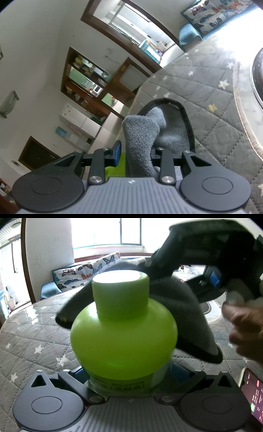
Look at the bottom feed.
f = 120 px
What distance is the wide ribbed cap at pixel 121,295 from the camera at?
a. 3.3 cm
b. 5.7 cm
b. 5.7 cm
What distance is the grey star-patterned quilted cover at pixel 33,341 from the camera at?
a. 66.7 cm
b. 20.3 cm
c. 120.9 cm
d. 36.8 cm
b. 20.3 cm
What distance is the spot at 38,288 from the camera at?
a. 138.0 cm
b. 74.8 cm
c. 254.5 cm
a. 138.0 cm
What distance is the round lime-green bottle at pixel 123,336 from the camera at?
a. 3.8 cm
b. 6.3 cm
b. 6.3 cm
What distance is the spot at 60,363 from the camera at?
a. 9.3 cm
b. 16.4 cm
b. 16.4 cm
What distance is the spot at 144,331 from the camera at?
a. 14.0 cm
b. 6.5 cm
b. 6.5 cm
